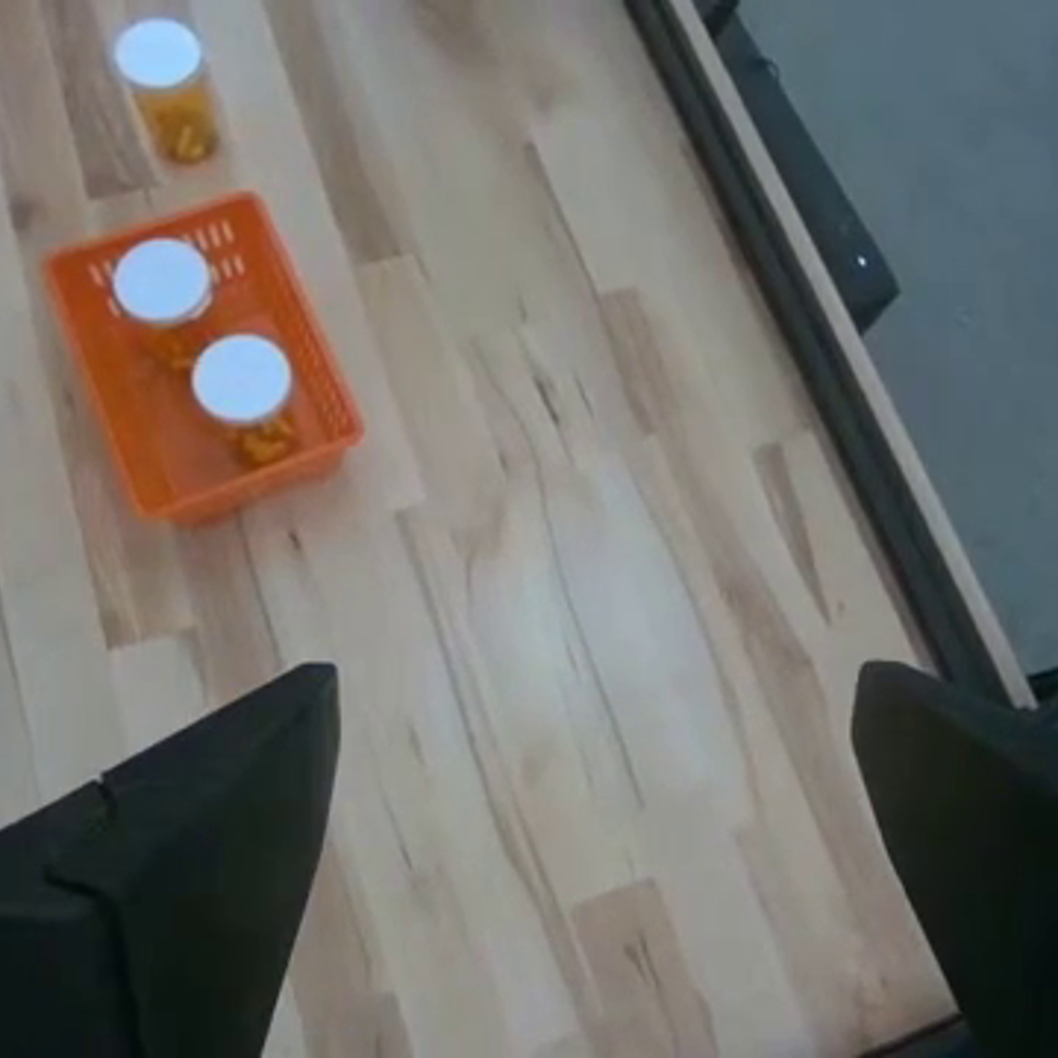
the white cap at (242, 371) - width (millimetres): 46
the white cap at (242, 371) z distance from camera (millimetres): 445
the small pill bottle at (157, 48) distance to camera (millimetres): 502
